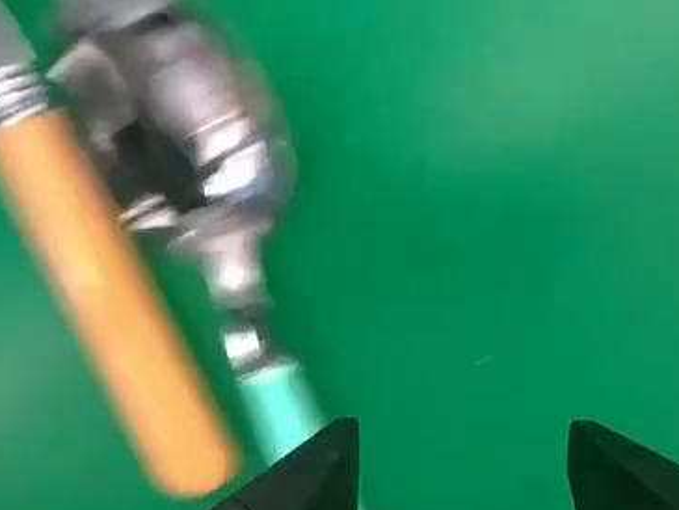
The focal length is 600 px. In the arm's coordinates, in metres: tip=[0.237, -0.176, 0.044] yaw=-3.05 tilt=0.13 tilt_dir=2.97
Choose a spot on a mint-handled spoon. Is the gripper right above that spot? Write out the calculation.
Mint-handled spoon: pixel (229, 222)
Going straight down, the gripper lands at: (427, 343)
Gap right in the picture ≈ -0.044 m
Gap up in the picture ≈ 0.033 m
Picture right, in the arm's axes = (cos(yaw), sin(yaw)) = (cos(-3.05), sin(-3.05)) = (-0.996, -0.091)
Picture up, in the arm's axes = (-sin(yaw), cos(yaw)) = (0.091, -0.996)
Move = gap right × picture right + gap up × picture up = -0.044 × (-0.996, -0.091) + 0.033 × (0.091, -0.996) = (0.047, -0.029) m
Target = tip + move = (0.237, -0.176) + (0.047, -0.029) = (0.284, -0.205) m
Distance to move = √(0.047² + (-0.029)²) = 0.055 m
Lined up (within 0.02 m)? 0.055 ≥ 0.02, so no
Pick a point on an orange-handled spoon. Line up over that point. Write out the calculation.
Orange-handled spoon: pixel (90, 278)
Going straight down, the gripper lands at: (427, 343)
Gap right in the picture ≈ -0.075 m
Gap up in the picture ≈ 0.022 m
Picture right, in the arm's axes = (cos(yaw), sin(yaw)) = (cos(-3.05), sin(-3.05)) = (-0.996, -0.091)
Picture up, in the arm's axes = (-sin(yaw), cos(yaw)) = (0.091, -0.996)
Move = gap right × picture right + gap up × picture up = -0.075 × (-0.996, -0.091) + 0.022 × (0.091, -0.996) = (0.077, -0.015) m
Target = tip + move = (0.237, -0.176) + (0.077, -0.015) = (0.314, -0.191) m
Distance to move = √(0.077² + (-0.015)²) = 0.078 m
Already lined up (within 0.02 m)? 0.078 ≥ 0.02, so no
